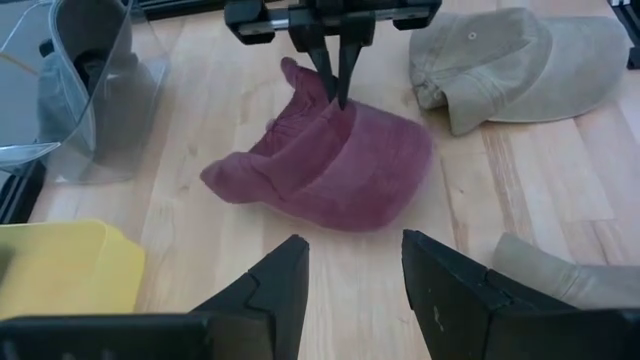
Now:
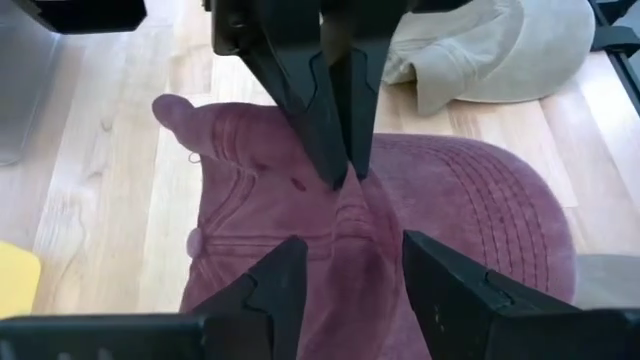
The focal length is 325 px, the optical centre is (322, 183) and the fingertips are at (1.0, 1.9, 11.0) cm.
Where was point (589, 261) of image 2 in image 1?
[622, 271]
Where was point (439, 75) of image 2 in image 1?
[468, 100]
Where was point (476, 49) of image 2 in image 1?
[504, 75]
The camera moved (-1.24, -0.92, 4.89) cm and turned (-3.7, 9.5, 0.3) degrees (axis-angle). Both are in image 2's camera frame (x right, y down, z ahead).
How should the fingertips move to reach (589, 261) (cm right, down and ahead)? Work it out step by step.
In image 1: (622, 271)
Lens distortion: small
With the camera's turn undone = (622, 271) rotated by (3.7, -9.5, -0.3) degrees = (532, 238)
Disparity in x = 532 − 589 = -57 px
Pixels from centre = 532 − 322 = 210 px
Depth = (focal length × move right − pixels from centre × move ahead) ÷ disparity = (325 × (-1.24) − 210 × 4.89) ÷ (-57) = (-403 − 1026.9) ÷ (-57) = -1429.9 ÷ (-57) = 25.1 cm
Right of the camera ≈ 20.9 cm
Down from the camera ≈ 6.1 cm
Offset = (right, down, depth) − fingertips = (20.9, 6.1, 25.1) − (1.0, 1.9, 11.0) = (19.9, 4.2, 14.1) cm
Would closing now pinch that exact spot? no
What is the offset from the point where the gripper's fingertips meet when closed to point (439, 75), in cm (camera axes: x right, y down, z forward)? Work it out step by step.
In image 1: (468, 100)
Lens distortion: small
With the camera's turn undone = (468, 100) rotated by (3.7, -9.5, -0.3) degrees = (409, 82)
Disparity in x = 409 − 439 = -30 px
Pixels from centre = 409 − 322 = 87 px
Depth = (focal length × move right − pixels from centre × move ahead) ÷ disparity = (325 × (-1.24) − 87 × 4.89) ÷ (-30) = (-403 − 425.43) ÷ (-30) = -828.43 ÷ (-30) = 27.6 cm
Right of the camera = (x − centre x) × depth ÷ focal length = (439 − 322) × 27.6 ÷ 325 = 9.9 cm
Down from the camera = (y − centre y) × depth ÷ focal length = (75 − 183) × 27.6 ÷ 325 = -9.2 cm
Offset = (right, down, depth) − fingertips = (9.9, -9.2, 27.6) − (1.0, 1.9, 11.0) = (8.9, -11.1, 16.6) cm
Would closing now pinch that exact spot? no
